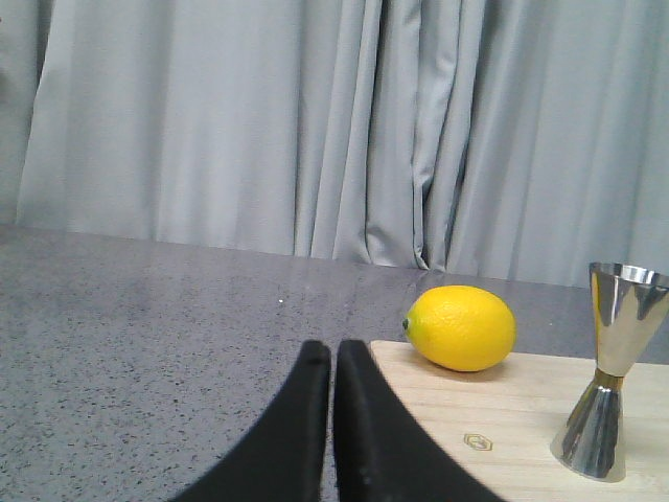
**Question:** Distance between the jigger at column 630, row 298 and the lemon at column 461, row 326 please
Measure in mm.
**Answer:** 123 millimeters.

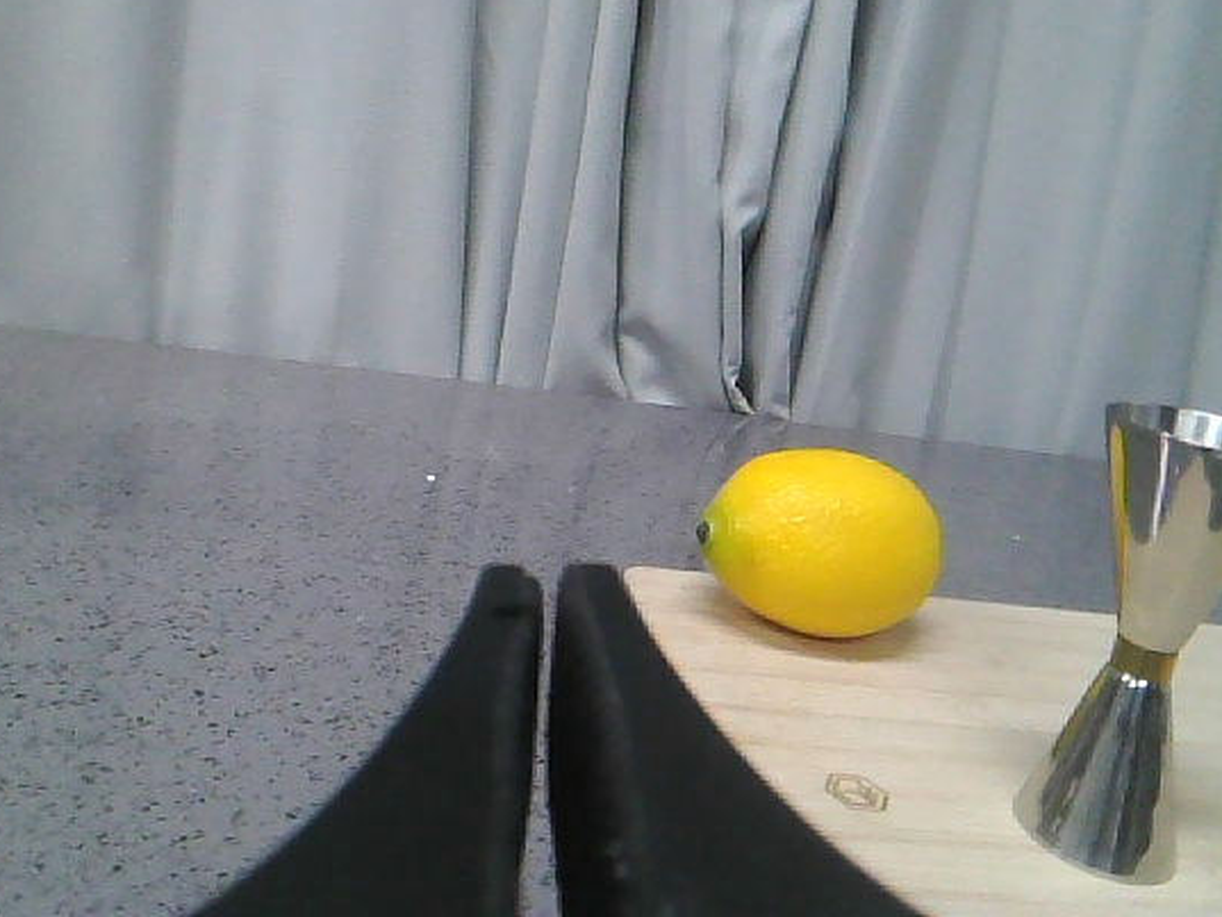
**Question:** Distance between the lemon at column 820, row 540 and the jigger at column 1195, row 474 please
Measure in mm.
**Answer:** 124 millimeters.

